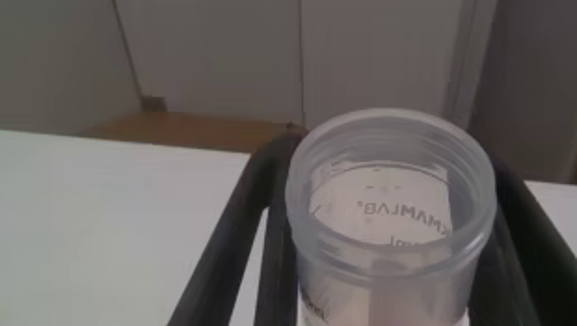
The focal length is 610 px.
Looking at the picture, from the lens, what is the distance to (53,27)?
1.301m

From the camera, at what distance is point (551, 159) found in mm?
1207

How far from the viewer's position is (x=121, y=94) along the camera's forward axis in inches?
58.54

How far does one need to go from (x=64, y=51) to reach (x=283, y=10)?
493mm

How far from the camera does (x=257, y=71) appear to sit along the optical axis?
1.368 metres

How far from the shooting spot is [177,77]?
1.437 metres

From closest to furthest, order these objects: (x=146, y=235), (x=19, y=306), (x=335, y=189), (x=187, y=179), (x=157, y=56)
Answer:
(x=335, y=189) → (x=19, y=306) → (x=146, y=235) → (x=187, y=179) → (x=157, y=56)

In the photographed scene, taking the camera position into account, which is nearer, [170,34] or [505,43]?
[505,43]

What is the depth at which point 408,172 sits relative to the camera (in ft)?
0.384

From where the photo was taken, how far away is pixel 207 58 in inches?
54.08

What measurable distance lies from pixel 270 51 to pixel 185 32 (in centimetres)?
19.0

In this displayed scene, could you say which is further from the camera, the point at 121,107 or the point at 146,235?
the point at 121,107

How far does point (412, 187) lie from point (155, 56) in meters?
1.350

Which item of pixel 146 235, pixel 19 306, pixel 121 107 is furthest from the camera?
pixel 121 107

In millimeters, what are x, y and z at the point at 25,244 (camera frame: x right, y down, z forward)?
(-144, 45, 339)

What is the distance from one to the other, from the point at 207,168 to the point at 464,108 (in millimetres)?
735

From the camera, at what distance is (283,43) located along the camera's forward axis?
129.1 cm

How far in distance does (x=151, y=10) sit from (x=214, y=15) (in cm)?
14.0

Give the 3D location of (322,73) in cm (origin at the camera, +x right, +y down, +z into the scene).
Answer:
(7.3, -18.4, 125.7)

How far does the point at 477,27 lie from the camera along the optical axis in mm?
878

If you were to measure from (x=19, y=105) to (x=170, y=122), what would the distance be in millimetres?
329

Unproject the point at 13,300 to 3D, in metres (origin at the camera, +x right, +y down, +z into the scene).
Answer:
(-0.140, 0.071, 0.316)

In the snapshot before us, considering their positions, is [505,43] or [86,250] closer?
[86,250]
